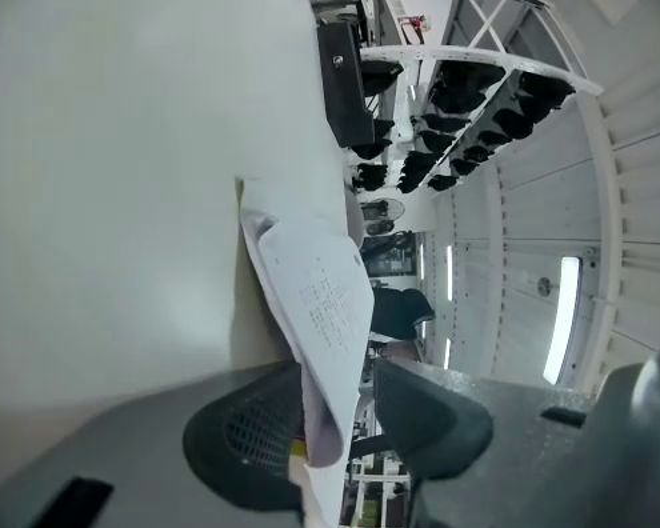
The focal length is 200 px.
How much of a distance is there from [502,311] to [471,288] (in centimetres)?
103.3

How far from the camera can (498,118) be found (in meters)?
0.739

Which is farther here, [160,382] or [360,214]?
[360,214]

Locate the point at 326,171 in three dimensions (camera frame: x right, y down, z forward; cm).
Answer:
(-0.6, -13.4, 27.5)

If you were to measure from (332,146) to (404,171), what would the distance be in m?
1.558

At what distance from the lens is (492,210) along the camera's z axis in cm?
249.8

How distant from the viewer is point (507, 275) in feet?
7.904

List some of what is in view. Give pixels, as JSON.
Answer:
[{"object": "lifted page", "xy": [320, 307]}]

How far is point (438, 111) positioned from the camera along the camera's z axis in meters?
0.776

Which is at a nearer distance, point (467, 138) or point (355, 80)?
point (355, 80)

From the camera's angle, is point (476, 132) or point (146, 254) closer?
point (146, 254)

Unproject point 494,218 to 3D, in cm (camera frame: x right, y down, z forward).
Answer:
(248.9, -69.9, 250.7)

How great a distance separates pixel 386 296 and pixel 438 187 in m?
1.631

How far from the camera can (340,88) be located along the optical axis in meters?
0.279

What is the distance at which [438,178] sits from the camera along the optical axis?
1.890 m

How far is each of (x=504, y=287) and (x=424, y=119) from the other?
9.721 ft

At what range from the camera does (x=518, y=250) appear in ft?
6.997

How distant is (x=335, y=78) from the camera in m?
0.276
